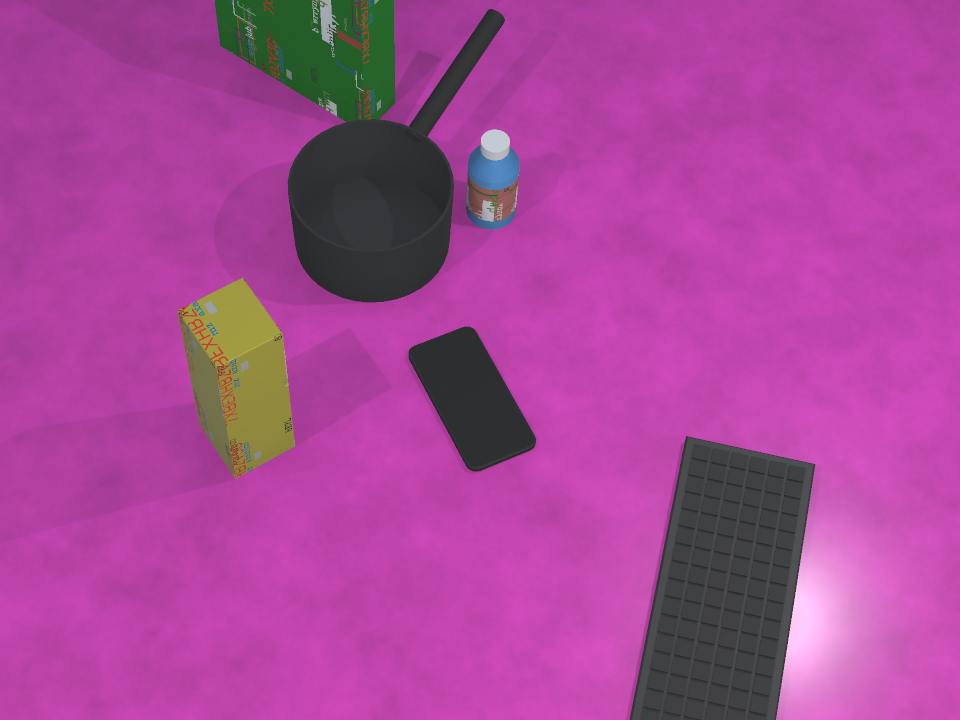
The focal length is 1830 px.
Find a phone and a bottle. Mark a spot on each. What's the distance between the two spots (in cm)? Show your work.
Phone: at (471, 399), depth: about 183.8 cm
Bottle: at (492, 181), depth: about 189.0 cm
Difference across the image: about 22.5 cm
Depth difference = 189.0 - 183.8 = 5.2 cm
Distance = sqrt(difference across the image^2 + depth difference^2) = sqrt(22.5^2 + 5.2^2) = 23.1 cm
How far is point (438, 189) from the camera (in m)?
1.94
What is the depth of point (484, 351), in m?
1.87
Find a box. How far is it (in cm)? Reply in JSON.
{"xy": [238, 376], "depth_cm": 164.7}
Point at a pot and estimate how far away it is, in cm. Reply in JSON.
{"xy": [380, 195], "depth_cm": 197.4}
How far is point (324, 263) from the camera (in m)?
1.87
